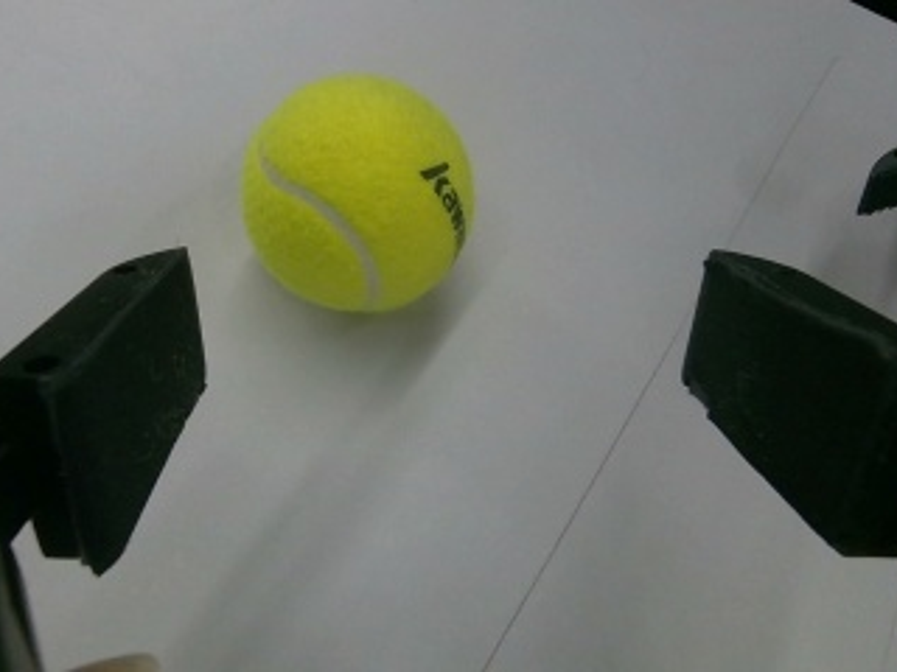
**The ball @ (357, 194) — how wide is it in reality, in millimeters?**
61

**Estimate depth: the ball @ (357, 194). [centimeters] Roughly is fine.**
15

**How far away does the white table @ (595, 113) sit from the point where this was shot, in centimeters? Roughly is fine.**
26

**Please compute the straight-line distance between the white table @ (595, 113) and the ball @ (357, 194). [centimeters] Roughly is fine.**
16

